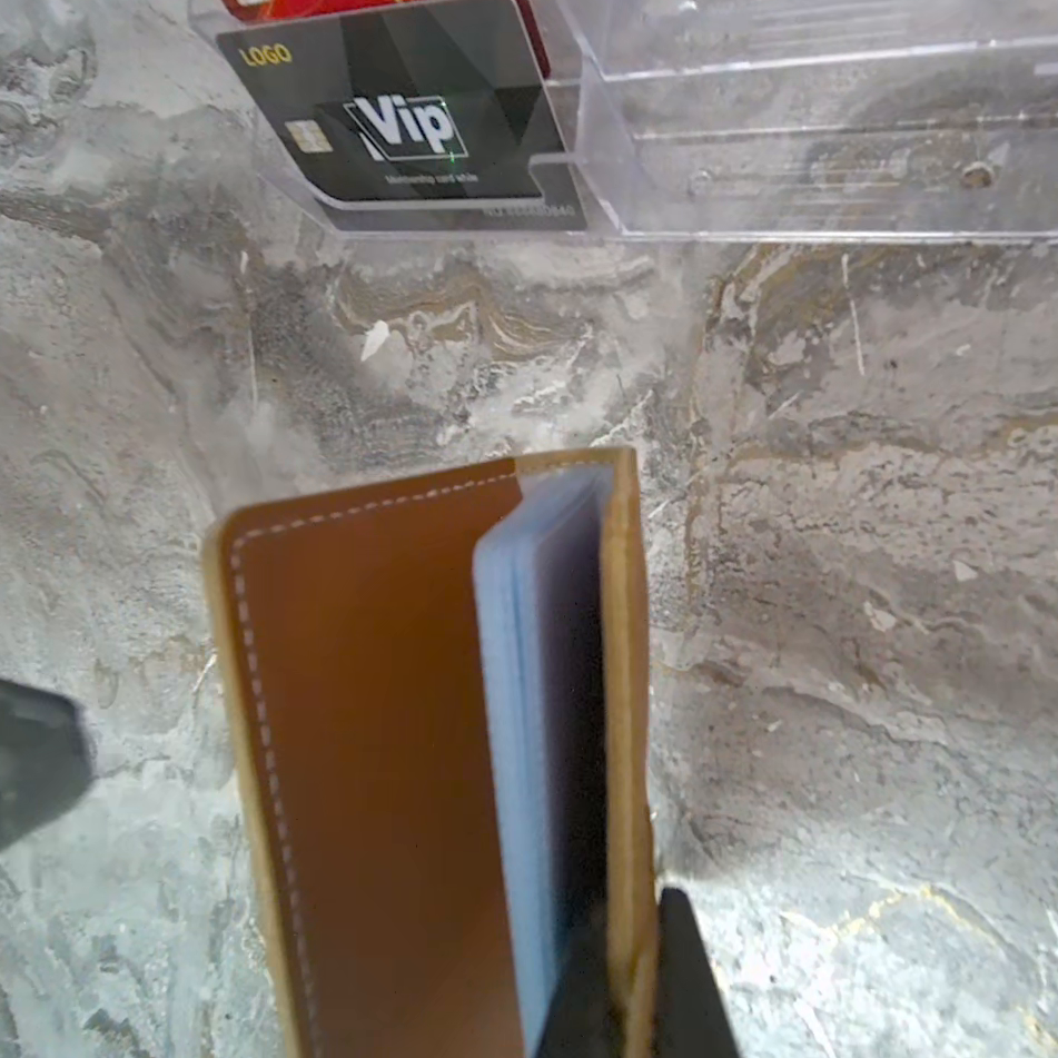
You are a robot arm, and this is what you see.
(1) Tell me the width of the black card in the real world.
Solution: 5.2cm.
(2) So how far away from us is the black card in this picture?
Solution: 18.0cm.
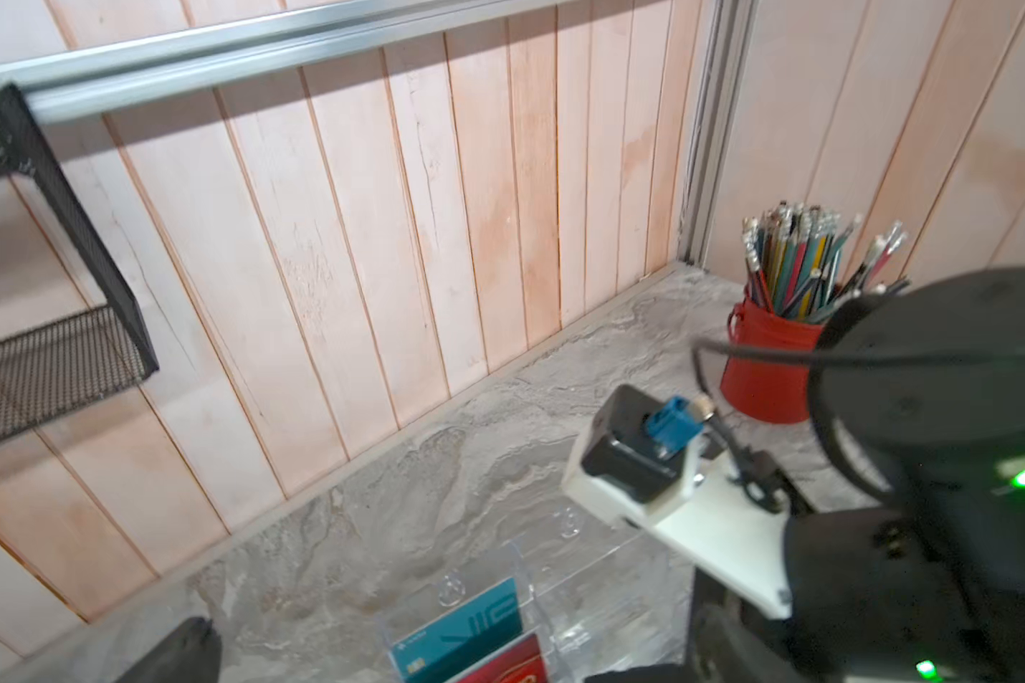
(3) So how far away from us is the teal credit card in this picture?
Solution: 30.7cm.
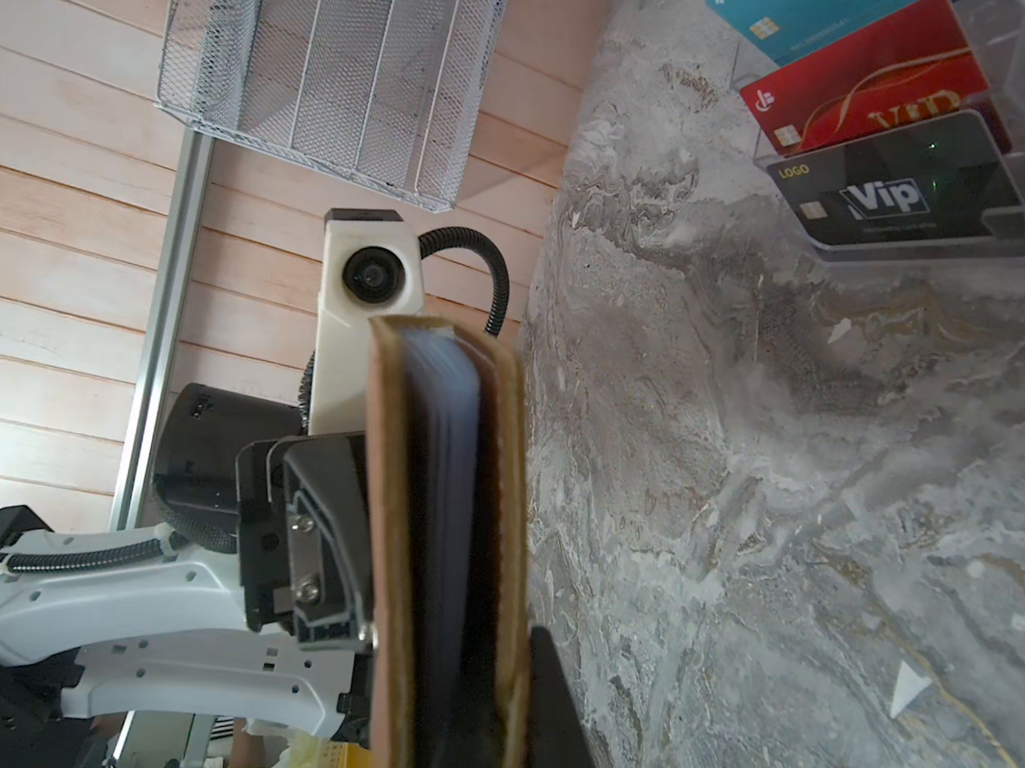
(4) So how far away from us is the red credit card @ x=898, y=72 in this picture?
Solution: 17.2cm.
